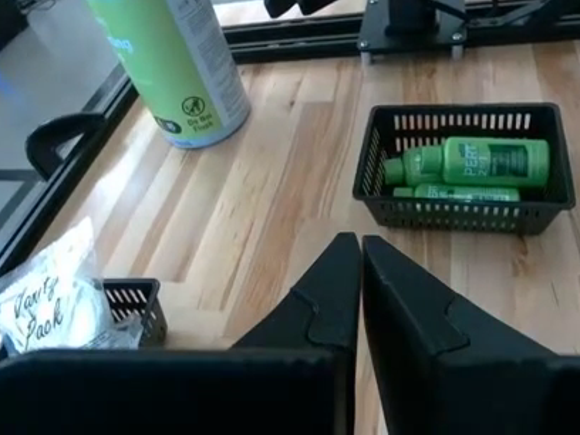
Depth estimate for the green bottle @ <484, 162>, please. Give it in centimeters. Around 37.2 centimeters.
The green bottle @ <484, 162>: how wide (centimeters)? About 3.9 centimeters, judging by the image.
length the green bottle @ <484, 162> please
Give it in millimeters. around 99 millimeters
